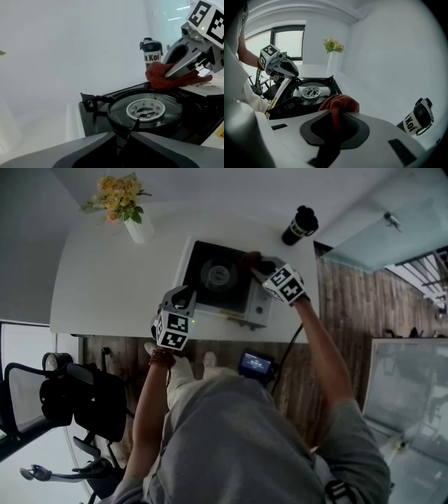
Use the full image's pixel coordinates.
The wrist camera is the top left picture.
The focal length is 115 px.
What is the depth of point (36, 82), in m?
0.78
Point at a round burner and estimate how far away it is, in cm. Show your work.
Pixel: (146, 107)
Opposite edges: (125, 110), (165, 110)
Apparent size = 165 - 125 = 40 px
Actual size ~ 6.8 cm
Distance from the camera = focal length * actual size / apparent size = 115 * 6.8 / 40 = 19.6 cm
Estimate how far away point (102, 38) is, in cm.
103.2
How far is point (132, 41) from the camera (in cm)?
121.2
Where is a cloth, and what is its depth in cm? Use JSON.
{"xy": [163, 80], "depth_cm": 26.0}
